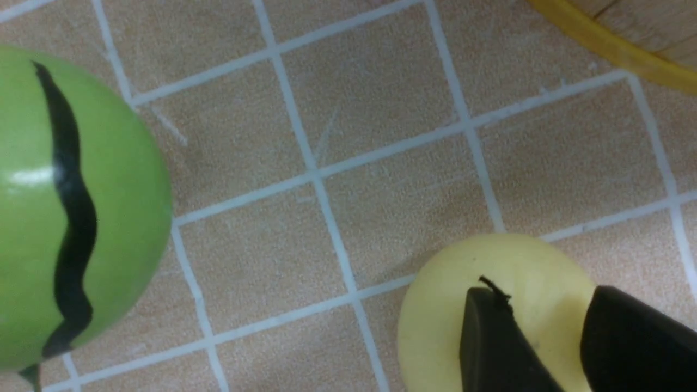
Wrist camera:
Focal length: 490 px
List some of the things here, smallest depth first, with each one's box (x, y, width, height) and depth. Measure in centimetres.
- green balloon: [0, 46, 172, 326]; 9.9 cm
- pale yellow balloon: [398, 234, 198, 158]; 11.7 cm

